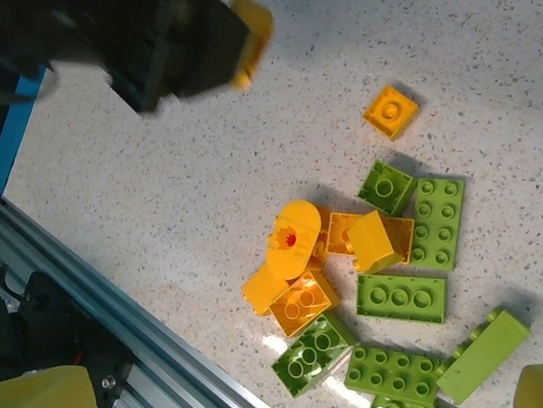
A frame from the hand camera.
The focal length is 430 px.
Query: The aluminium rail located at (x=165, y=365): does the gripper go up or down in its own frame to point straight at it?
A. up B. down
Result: B
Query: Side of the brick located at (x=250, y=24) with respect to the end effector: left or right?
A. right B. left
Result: B
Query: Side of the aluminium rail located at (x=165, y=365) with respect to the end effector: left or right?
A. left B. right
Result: A
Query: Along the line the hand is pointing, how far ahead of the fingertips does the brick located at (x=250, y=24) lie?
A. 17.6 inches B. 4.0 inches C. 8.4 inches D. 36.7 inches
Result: C
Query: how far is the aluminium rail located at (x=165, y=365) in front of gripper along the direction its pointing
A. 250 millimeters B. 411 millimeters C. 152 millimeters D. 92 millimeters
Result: A
